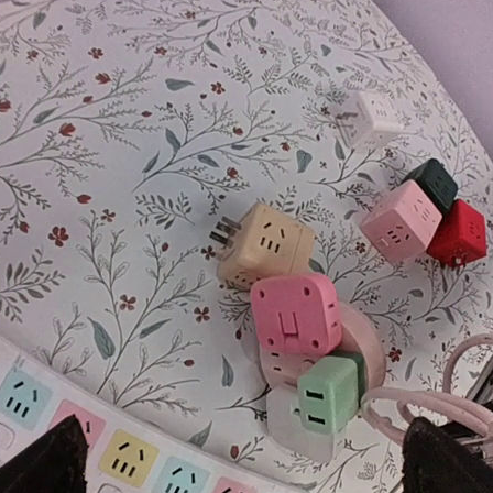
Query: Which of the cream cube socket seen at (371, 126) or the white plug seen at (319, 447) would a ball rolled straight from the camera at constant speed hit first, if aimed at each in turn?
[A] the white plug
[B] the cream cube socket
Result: [A]
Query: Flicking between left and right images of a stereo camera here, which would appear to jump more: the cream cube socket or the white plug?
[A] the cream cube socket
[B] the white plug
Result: [B]
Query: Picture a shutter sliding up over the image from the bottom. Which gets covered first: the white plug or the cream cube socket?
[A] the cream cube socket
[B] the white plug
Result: [B]
